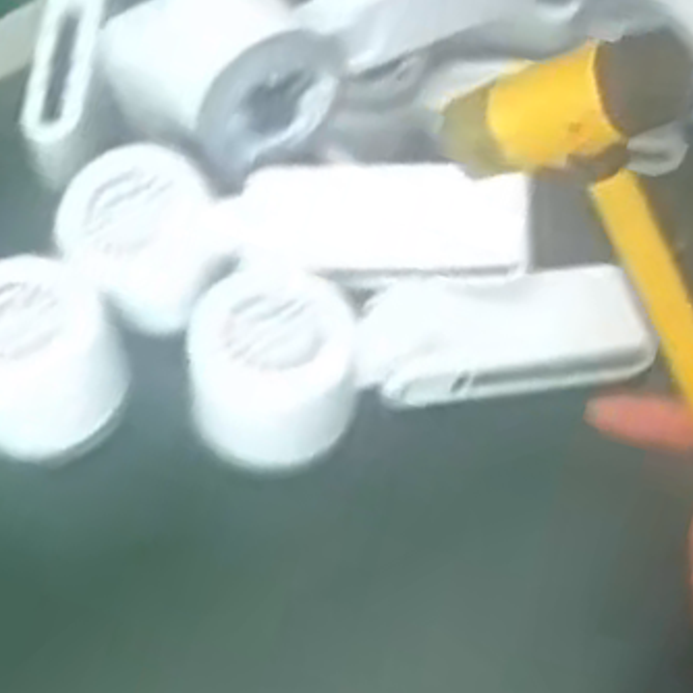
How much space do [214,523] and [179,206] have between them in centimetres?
11.5

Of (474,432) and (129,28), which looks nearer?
(474,432)

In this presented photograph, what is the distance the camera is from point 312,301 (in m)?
0.511

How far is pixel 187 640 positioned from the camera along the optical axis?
507 mm

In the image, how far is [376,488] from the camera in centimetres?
52.3

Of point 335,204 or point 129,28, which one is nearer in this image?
point 335,204

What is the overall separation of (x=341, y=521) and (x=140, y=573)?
0.073 metres

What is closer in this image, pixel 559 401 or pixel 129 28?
pixel 559 401

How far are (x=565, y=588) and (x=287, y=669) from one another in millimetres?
101

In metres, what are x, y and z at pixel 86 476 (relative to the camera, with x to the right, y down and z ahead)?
(-0.093, 0.047, 0.525)

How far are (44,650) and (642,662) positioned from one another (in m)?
0.204

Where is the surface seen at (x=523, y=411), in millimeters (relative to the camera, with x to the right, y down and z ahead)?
(64, 24, 523)

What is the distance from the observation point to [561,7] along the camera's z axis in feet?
1.996

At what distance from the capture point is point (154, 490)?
1.722 ft

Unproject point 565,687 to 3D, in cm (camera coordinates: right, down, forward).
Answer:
(7.6, 11.8, 50.0)

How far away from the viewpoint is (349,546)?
1.705ft

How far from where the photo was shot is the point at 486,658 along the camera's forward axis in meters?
0.507

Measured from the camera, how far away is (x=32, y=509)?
20.30 inches

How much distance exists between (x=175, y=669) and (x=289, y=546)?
0.058 meters

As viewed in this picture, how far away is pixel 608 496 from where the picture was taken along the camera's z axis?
0.513 m

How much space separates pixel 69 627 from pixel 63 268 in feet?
0.406
